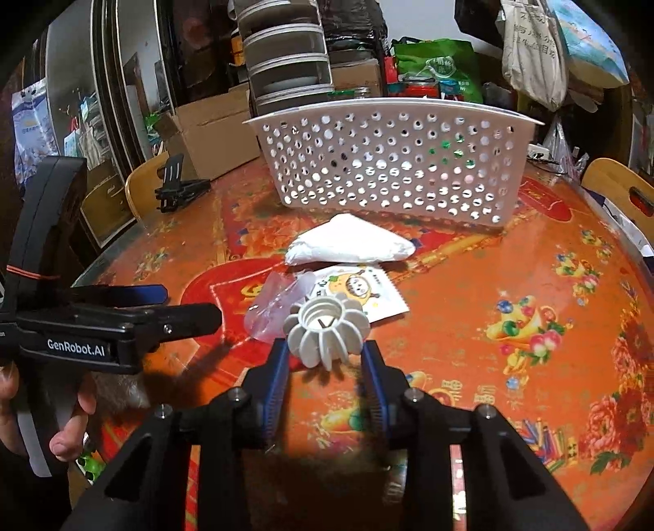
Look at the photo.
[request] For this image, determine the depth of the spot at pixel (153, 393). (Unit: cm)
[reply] 14.1 cm.
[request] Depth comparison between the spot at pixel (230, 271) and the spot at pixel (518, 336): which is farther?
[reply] The spot at pixel (230, 271).
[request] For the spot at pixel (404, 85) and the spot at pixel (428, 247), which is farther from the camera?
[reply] The spot at pixel (404, 85).
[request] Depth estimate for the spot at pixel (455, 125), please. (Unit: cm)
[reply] 15.2 cm.
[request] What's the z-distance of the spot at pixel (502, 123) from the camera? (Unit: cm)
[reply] 13.1 cm.
